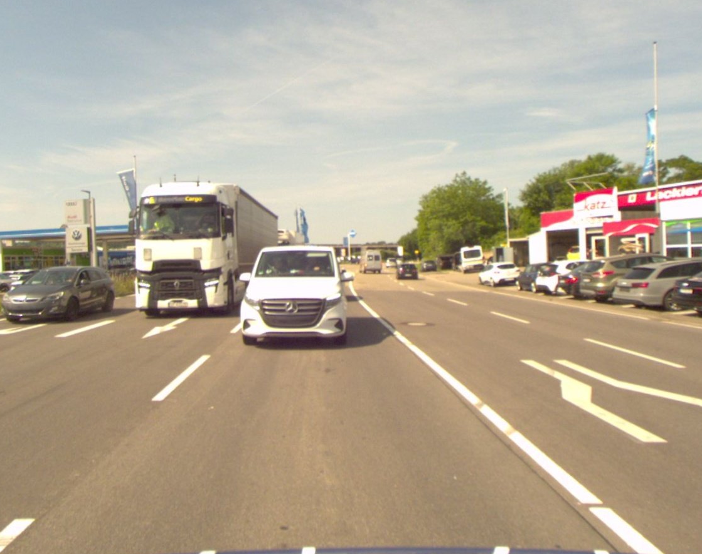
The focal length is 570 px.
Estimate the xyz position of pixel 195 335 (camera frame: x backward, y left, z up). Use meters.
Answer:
(-12.63, 3.55, -1.31)

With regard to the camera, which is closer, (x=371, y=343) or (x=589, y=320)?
(x=371, y=343)

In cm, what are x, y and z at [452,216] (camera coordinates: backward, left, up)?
(-7367, -1255, 776)

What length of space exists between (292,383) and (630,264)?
1799 centimetres

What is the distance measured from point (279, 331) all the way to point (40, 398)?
367 centimetres

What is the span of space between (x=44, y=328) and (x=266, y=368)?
8353 millimetres

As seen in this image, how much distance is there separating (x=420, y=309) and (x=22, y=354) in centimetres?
1165

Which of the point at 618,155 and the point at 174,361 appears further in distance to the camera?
the point at 618,155

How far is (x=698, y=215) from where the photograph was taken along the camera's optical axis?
28648mm

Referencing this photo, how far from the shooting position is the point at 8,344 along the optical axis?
11.6 meters

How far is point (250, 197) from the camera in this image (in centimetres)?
2032

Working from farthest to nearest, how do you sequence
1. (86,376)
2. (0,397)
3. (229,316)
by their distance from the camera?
(229,316), (86,376), (0,397)

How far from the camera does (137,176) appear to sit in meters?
32.3

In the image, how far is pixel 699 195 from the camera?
2848cm

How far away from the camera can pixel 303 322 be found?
32.7 ft

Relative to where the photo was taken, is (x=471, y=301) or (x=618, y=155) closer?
(x=471, y=301)

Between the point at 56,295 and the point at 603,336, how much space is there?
13.2m

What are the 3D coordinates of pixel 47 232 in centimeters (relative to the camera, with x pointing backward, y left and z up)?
(-5607, 3121, 450)

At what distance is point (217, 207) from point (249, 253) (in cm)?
490

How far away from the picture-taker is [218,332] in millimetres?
13264

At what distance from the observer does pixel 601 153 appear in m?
57.2

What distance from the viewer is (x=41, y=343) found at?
11.5 m

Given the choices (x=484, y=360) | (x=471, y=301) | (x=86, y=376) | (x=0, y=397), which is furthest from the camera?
(x=471, y=301)
